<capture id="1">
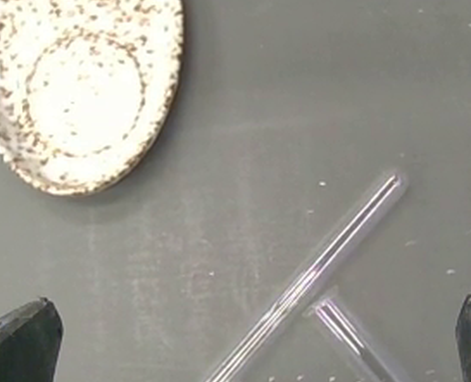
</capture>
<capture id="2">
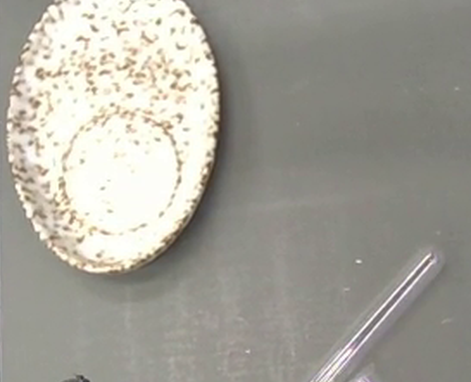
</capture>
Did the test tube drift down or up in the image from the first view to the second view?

down

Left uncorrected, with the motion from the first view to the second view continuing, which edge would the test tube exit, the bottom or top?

bottom

